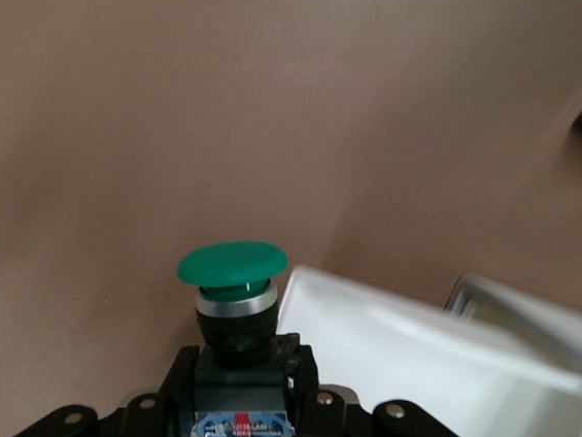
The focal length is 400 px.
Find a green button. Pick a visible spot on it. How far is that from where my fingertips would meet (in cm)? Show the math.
Where the fingertips would meet: at (245, 366), depth ≈ 16.4 cm
Green button: at (231, 265), depth ≈ 13.4 cm
Ahead = object depth - fingertip depth = 13.4 - 16.4 = -3.0 cm
Right of the fingertips ≈ -0.3 cm
Down from the fingertips ≈ -4.5 cm
Straight-line distance = √(ahead² + right² + down²) = √((-3.0)² + (-0.3)² + (-4.5)²) = 5.4 cm
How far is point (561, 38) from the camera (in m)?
0.284
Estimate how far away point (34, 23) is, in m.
0.299
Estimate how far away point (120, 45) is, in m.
0.300
